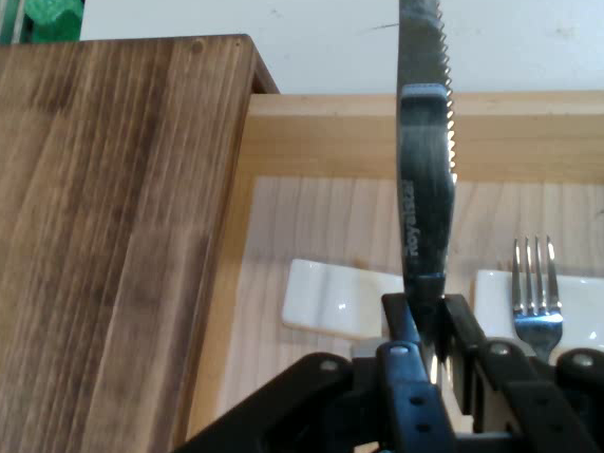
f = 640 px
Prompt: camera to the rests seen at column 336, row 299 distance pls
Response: about 0.414 metres

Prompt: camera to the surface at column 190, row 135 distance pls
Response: about 0.375 metres

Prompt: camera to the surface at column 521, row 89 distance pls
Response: about 0.471 metres

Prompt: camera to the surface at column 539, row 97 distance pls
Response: about 0.358 metres

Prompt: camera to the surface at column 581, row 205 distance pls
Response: about 0.414 metres

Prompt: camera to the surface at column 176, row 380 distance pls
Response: about 0.326 metres

